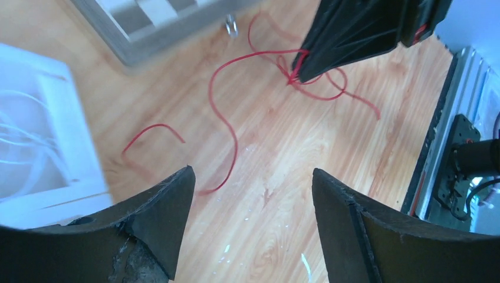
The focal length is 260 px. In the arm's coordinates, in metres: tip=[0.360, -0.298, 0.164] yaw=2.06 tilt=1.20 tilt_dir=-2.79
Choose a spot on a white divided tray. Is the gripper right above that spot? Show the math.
White divided tray: pixel (52, 182)
Spot straight below the gripper: (207, 194)
Gap right in the picture ~ -0.124 m
Gap up in the picture ~ -0.002 m
Picture right, in the arm's axes = (cos(yaw), sin(yaw)) = (cos(2.06), sin(2.06)) = (-0.470, 0.883)
Picture up, in the arm's axes = (-sin(yaw), cos(yaw)) = (-0.883, -0.470)
Move = gap right * picture right + gap up * picture up = -0.124 * (-0.470, 0.883) + (-0.002) * (-0.883, -0.470) = (0.060, -0.109) m
Target = tip + move = (0.360, -0.298) + (0.060, -0.109) = (0.420, -0.407) m
Length of the move = sqrt(0.060**2 + (-0.109)**2) = 0.124 m
Lined up (within 0.02 m)? 0.124 >= 0.02, so no
